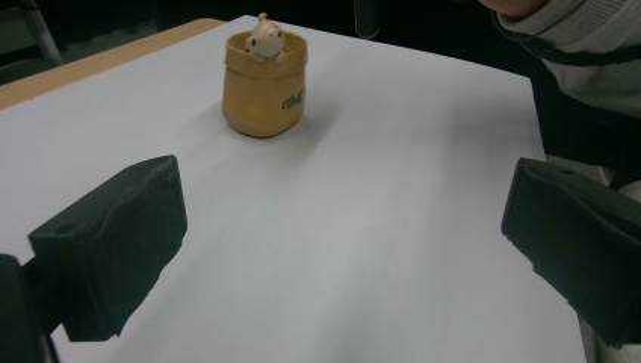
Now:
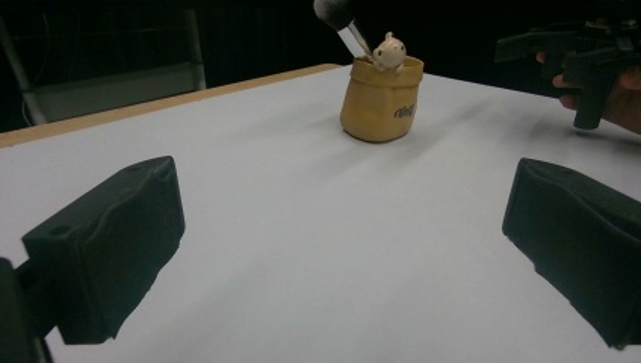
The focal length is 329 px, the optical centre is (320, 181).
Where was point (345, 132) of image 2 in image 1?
[231, 127]
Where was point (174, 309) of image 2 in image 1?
out of view
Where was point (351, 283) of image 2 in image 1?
[255, 346]
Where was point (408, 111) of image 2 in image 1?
[297, 99]
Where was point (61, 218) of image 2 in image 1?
on the gripper
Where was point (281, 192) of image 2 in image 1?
hidden
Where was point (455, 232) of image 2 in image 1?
[356, 246]
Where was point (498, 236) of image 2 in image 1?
[396, 242]
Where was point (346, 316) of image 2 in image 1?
out of view
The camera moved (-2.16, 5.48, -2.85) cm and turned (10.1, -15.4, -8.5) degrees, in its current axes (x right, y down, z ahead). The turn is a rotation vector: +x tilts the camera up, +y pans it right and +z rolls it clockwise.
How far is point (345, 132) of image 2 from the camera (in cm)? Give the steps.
In image 1: (231, 127)
Lens distortion: small
With the camera's turn undone = (231, 127) rotated by (-10.1, 15.4, 8.5) degrees = (326, 181)
Shift in y = 181 - 132 = 49 px
Pixels from centre = 181 - 181 = 0 px
Depth = (focal length · move down - pixels from centre · move ahead) / shift = (329 · 5.48 - 0 · (-2.85)) / 49 = (1802.92 - 0) / 49 = 1802.92 / 49 = 36.8 cm
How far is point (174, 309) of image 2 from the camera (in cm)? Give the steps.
In image 1: out of view, so can't triangulate
Depth by eye ≈ 16.8 cm
